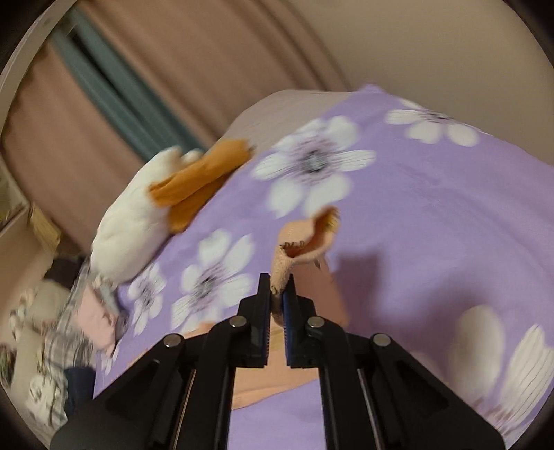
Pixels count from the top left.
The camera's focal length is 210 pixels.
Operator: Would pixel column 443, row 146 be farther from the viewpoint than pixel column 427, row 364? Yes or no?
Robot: yes
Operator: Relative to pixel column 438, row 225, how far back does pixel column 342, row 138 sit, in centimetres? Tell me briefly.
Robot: 19.5 cm, approximately.
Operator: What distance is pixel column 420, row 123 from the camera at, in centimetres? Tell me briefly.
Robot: Around 31.6 cm.
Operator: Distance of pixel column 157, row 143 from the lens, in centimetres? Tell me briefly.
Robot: It's about 101.9 cm away.
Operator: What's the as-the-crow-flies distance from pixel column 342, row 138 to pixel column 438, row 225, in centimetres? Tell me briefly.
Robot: Approximately 27.0 cm.
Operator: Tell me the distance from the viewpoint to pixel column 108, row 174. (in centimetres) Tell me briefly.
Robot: The camera is 103.4 cm from pixel column 108, row 174.
